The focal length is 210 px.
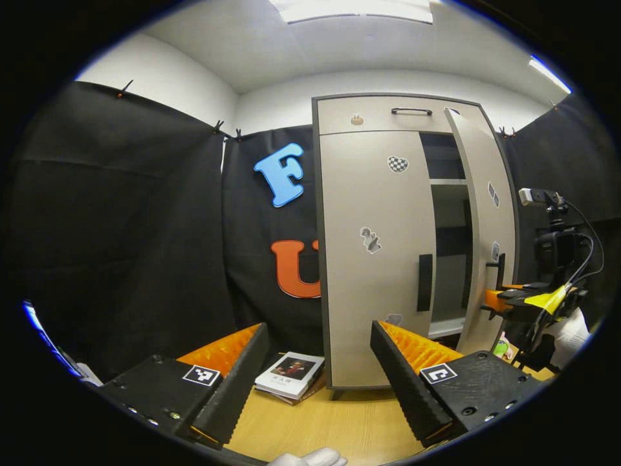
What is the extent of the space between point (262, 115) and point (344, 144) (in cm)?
143.9

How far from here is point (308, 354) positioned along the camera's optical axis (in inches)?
36.18

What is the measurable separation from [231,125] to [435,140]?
1691 millimetres

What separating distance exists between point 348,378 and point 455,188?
2.125ft

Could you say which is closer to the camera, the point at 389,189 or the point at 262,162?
the point at 389,189

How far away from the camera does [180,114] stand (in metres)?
0.67

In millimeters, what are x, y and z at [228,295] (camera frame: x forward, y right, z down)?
(895, -398, 335)

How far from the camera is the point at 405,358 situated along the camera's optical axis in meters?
0.08

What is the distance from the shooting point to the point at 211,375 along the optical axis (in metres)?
0.06

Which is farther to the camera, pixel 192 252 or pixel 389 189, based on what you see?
pixel 192 252

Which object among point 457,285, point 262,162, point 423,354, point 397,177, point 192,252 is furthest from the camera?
point 262,162

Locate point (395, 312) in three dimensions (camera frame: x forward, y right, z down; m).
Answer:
(0.405, 0.189, 0.204)

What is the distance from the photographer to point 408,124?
1.331 feet

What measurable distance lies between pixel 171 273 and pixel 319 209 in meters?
0.63

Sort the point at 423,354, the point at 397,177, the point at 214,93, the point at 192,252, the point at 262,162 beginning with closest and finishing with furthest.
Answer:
the point at 423,354
the point at 397,177
the point at 192,252
the point at 262,162
the point at 214,93

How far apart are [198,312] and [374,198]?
32.17 inches

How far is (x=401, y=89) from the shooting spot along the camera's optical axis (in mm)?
1229

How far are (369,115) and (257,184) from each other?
70.6 cm

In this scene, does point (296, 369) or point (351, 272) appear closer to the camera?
point (351, 272)

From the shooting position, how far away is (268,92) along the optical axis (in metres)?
1.48

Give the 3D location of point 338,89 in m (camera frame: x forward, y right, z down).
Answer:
(1.342, 0.212, -1.377)

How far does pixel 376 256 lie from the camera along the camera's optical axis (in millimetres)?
417

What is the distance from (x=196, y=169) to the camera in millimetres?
796
